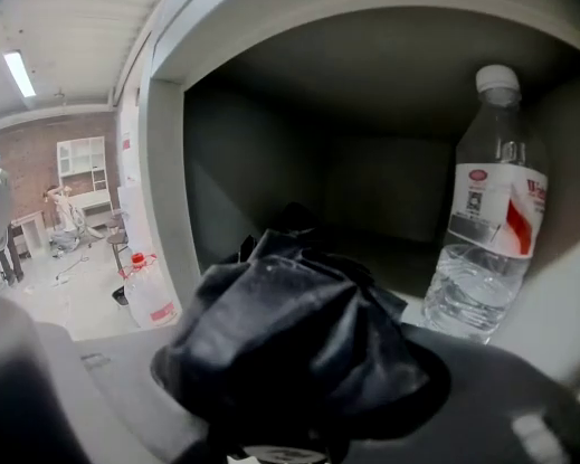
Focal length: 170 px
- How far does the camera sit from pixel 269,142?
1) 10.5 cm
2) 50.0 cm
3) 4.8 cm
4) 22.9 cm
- 4
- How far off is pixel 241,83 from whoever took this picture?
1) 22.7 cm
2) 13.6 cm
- 2
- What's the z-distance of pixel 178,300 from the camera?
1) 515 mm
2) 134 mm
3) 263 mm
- 2
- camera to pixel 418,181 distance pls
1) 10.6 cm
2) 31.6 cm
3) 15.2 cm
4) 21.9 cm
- 2
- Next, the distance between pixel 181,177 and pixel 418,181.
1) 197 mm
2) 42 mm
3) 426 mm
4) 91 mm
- 3
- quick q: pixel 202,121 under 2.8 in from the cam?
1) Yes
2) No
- 2
